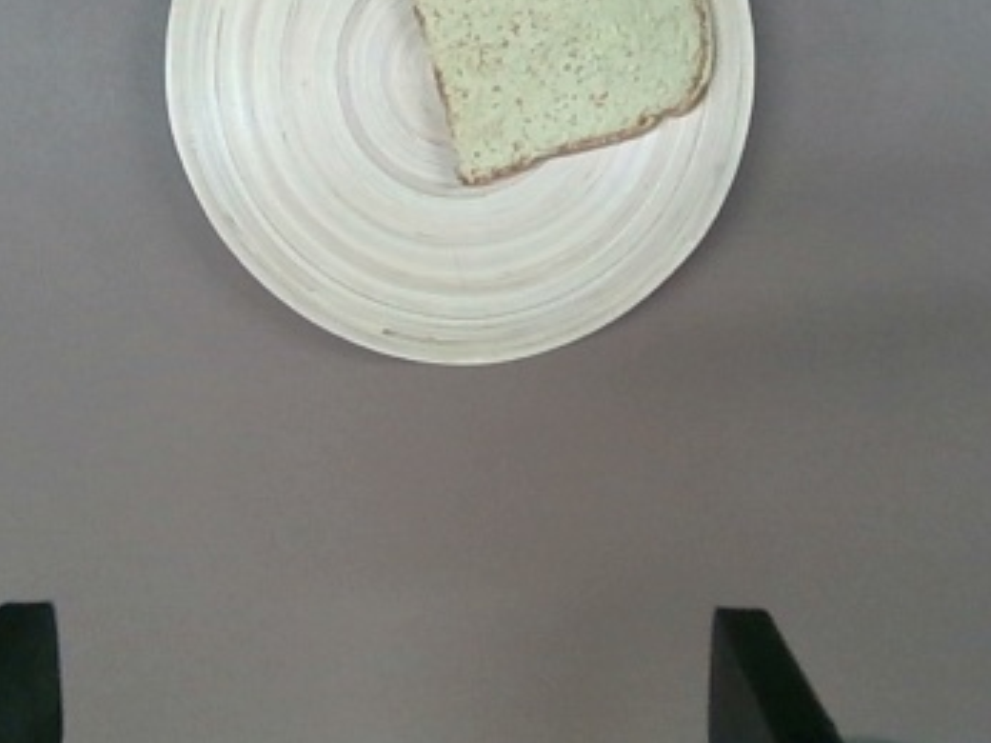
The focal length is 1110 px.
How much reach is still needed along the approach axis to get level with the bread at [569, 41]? 41.4 cm.
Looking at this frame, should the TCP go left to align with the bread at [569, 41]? No.
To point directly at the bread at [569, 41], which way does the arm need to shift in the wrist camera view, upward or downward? Up.
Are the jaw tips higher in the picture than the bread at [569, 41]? No.
